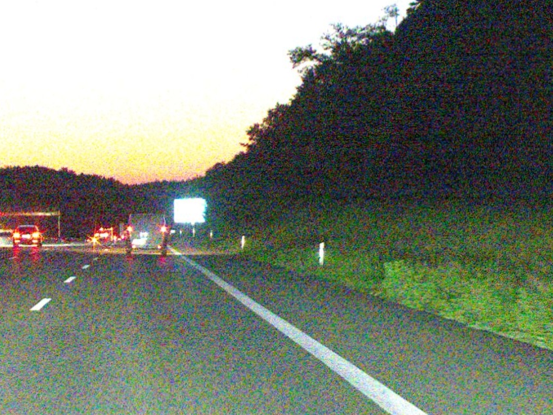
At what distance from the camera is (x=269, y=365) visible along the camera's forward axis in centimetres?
2377

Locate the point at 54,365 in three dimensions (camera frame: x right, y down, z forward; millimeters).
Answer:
(-2313, 1633, 23173)

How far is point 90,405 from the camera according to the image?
720 inches

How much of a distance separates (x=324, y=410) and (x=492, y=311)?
17948 millimetres

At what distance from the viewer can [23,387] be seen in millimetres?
19811

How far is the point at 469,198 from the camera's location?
80.0 meters

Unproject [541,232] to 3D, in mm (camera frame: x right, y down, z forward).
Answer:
(6658, 635, 56586)

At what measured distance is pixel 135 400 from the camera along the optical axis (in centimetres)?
1888

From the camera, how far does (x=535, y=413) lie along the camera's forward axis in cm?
1819

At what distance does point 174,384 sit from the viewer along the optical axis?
20758mm

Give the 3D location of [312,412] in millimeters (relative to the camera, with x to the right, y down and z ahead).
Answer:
(286, 1624, 17873)

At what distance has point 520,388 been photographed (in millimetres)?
21063

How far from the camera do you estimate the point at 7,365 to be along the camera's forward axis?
23.0 meters
